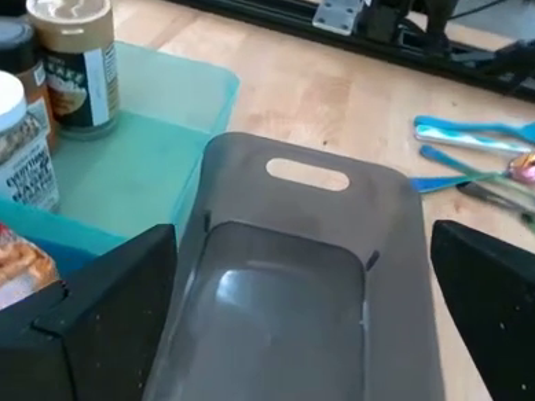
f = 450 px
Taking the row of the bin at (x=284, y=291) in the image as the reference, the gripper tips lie above it.
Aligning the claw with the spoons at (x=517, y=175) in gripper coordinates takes 0.24 m to the right and 0.11 m down.
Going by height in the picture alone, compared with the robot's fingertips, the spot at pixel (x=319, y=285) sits lower.
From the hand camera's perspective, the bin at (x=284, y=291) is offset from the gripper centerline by 0.13 m down.
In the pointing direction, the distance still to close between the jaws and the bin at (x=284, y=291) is 0.16 m.
